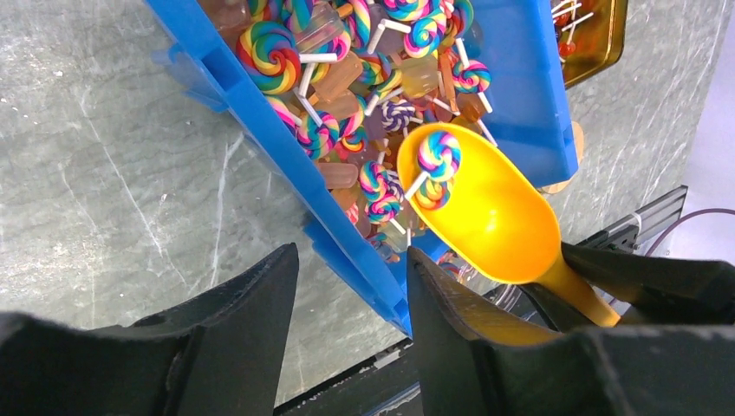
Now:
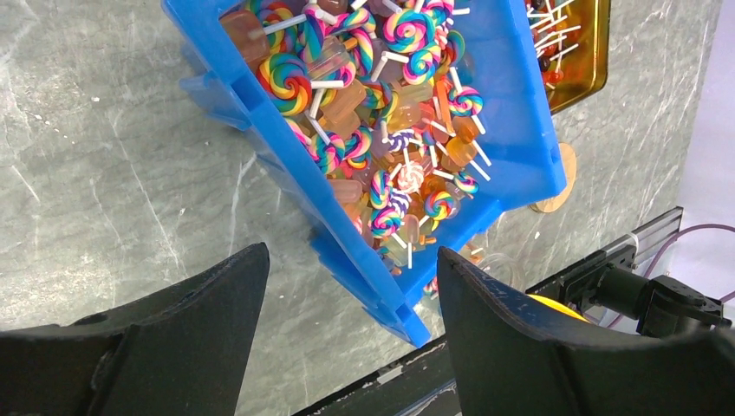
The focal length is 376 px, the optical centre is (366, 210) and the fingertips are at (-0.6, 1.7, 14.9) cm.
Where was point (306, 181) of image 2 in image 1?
[292, 170]
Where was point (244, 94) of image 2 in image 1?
[218, 71]
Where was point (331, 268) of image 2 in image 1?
[325, 256]
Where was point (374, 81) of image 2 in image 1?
[370, 54]
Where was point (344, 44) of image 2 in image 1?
[337, 11]
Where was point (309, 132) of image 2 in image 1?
[299, 111]
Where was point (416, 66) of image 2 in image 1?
[419, 36]
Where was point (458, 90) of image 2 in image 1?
[465, 64]
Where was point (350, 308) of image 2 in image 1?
[346, 294]
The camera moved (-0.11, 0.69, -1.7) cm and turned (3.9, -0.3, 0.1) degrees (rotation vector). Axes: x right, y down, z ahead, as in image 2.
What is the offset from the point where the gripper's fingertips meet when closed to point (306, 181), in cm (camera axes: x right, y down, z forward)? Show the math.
In image 1: (292, 170)
Lens distortion: small
With the camera's turn undone = (292, 170) rotated by (-3.9, 0.3, -0.1) degrees = (294, 196)
Disparity in y = 196 - 181 = 15 px
Pixels from centre = 196 - 210 = -14 px
Depth = (focal length · move down - pixels from centre · move ahead) / disparity = (376 · 0.69 - (-14) · (-1.7)) / 15 = (259.44 - 23.8) / 15 = 235.64 / 15 = 15.7 cm
Right of the camera = (x - centre x) · depth / focal length = (306 - 366) · 15.7 / 376 = -2.5 cm
Down from the camera = (y - centre y) · depth / focal length = (181 - 210) · 15.7 / 376 = -1.2 cm
From the fingertips = (right, down, depth) - fingertips = (-2.5, -1.2, 15.7) - (-0.6, 1.7, 14.9) = (-1.9, -2.9, 0.8) cm
Between the fingers? no
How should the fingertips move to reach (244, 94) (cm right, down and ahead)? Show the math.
In image 1: (218, 71)
Lens distortion: small
With the camera's turn undone = (218, 71) rotated by (-3.9, 0.3, -0.1) degrees = (223, 100)
Disparity in x = 223 - 244 = -21 px
Pixels from centre = 223 - 366 = -143 px
Depth = (focal length · move right - pixels from centre · move ahead) / disparity = (376 · (-0.11) - (-143) · (-1.7)) / (-21) = (-41.36 - 243.1) / (-21) = -284.46 / (-21) = 13.5 cm
Right of the camera = (x - centre x) · depth / focal length = (244 - 366) · 13.5 / 376 = -4.4 cm
Down from the camera = (y - centre y) · depth / focal length = (94 - 210) · 13.5 / 376 = -4.2 cm
From the fingertips = (right, down, depth) - fingertips = (-4.4, -4.2, 13.5) - (-0.6, 1.7, 14.9) = (-3.8, -5.9, -1.4) cm
Between the fingers? no
